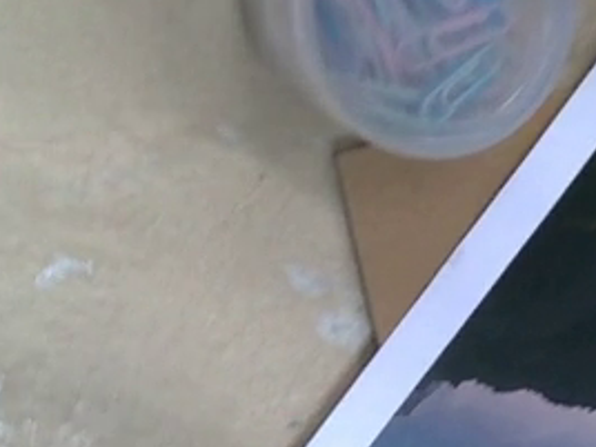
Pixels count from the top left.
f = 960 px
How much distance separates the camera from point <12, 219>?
237 mm.
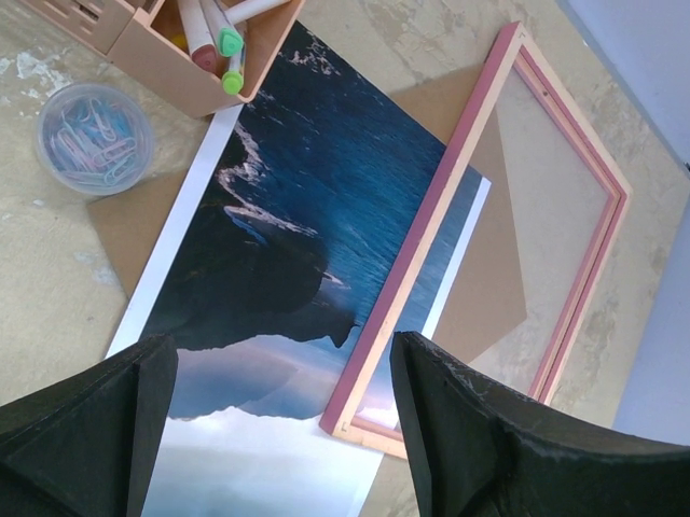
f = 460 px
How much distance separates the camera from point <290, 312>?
383 mm.
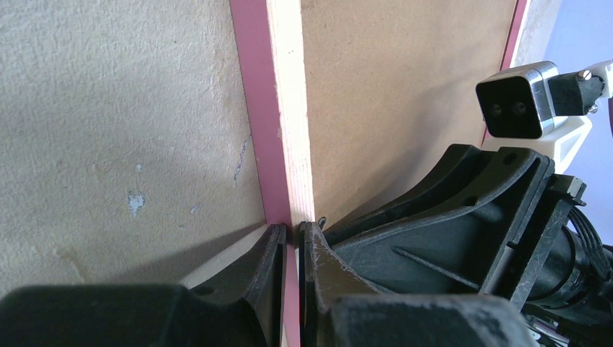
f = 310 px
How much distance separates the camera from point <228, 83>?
117 mm.
